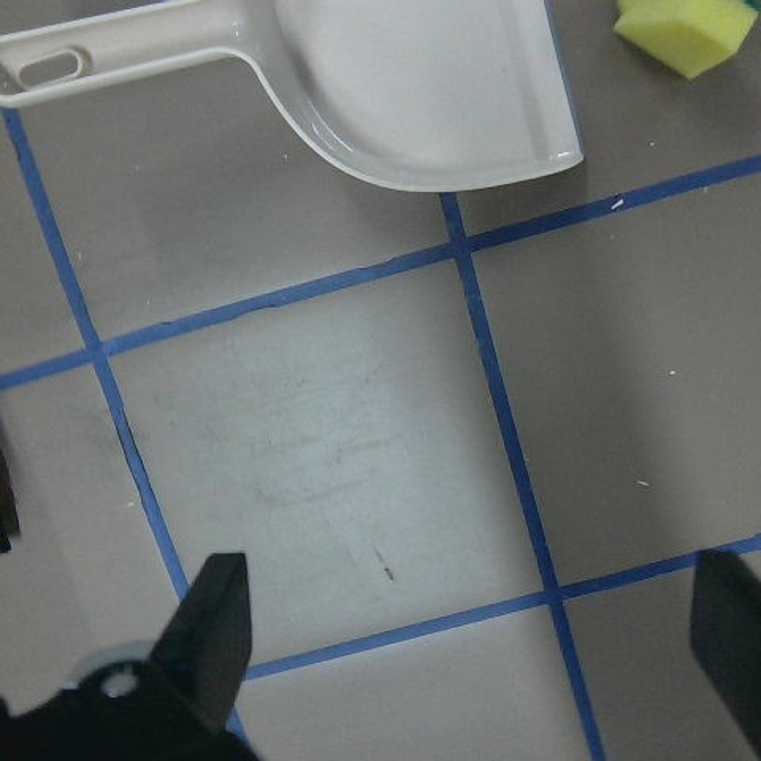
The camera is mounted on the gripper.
Operator: Tell me the sideways distance I'd have to cover to line up with the dustpan handle at (30, 67). Use centimetres.
Robot: 21.2 left
Operator: How far forward along the gripper's pointing direction does the dustpan handle at (30, 67) sit relative to the gripper's fingertips (centimetres)? Number only.
Robot: 24.3
Operator: What vertical correction in the tool frame aligns the tool tip with the dustpan handle at (30, 67) (centimetres)?
Robot: 14.7 up
